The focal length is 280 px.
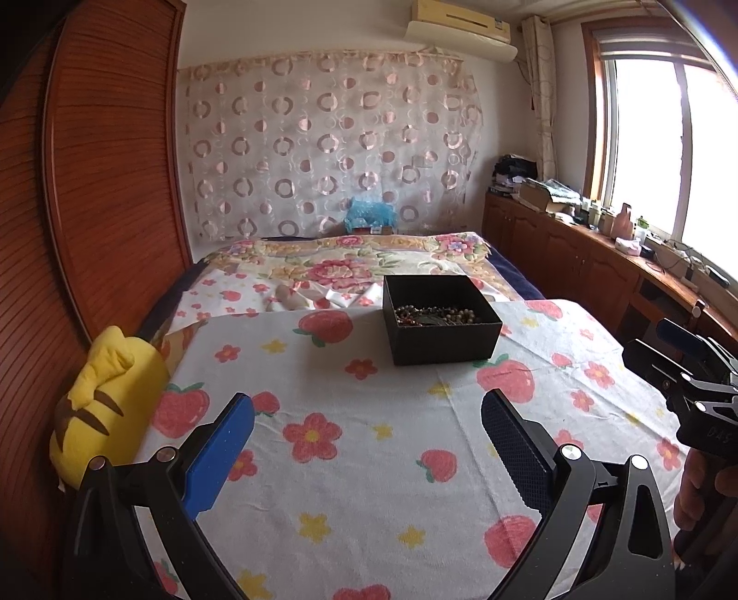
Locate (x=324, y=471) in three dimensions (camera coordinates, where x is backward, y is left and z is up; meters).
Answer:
(-0.213, 0.038, -0.134)

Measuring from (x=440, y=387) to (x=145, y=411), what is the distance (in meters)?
0.538

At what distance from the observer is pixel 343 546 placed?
0.515 feet

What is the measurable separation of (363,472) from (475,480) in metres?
0.097

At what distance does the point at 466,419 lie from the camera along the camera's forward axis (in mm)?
260

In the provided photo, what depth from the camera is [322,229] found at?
209.7 cm

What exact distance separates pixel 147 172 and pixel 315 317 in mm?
974

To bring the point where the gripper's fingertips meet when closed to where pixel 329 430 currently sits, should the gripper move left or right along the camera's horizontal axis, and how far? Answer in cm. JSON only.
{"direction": "left", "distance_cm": 3.7}

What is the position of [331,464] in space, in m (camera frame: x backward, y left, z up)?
(-0.220, 0.032, -0.130)

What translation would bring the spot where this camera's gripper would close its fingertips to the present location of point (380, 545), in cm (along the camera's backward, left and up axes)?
(-2.7, -0.9, -13.6)

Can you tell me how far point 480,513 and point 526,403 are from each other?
0.466 ft

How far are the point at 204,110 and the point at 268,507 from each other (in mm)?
2339

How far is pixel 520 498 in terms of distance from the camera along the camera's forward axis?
180mm

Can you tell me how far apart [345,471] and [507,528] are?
14.7 cm

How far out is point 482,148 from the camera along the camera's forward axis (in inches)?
73.56

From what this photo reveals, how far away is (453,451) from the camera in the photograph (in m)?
0.229

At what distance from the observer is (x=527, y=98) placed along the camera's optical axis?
1605 mm

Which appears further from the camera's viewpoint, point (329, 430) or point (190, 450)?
point (329, 430)

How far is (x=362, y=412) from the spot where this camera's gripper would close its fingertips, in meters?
0.152

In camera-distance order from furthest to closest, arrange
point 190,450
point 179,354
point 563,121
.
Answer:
1. point 563,121
2. point 179,354
3. point 190,450

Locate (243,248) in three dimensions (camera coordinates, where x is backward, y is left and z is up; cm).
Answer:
(-129.5, 62.3, 32.6)

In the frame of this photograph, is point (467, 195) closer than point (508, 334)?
No

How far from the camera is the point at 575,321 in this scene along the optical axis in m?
0.406

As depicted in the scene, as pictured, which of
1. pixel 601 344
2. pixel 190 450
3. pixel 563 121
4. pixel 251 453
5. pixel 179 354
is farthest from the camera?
pixel 563 121

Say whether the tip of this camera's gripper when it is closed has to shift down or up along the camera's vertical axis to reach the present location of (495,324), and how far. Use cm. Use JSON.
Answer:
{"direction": "up", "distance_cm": 2.2}

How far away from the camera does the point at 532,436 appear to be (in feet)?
0.234

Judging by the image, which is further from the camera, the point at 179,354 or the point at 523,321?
the point at 179,354
